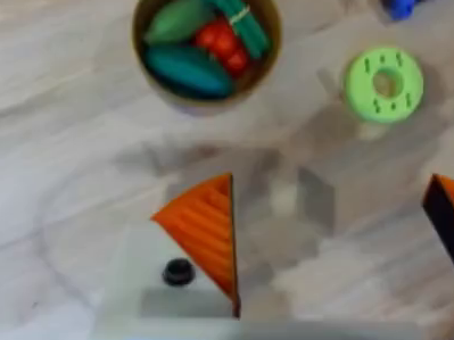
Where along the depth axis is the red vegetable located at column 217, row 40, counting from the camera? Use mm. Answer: About 413 millimeters
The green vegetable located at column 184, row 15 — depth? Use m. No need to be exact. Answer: About 0.39 meters
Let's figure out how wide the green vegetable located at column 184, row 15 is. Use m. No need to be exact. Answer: About 0.04 meters
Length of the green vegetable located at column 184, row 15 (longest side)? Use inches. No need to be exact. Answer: About 3 inches
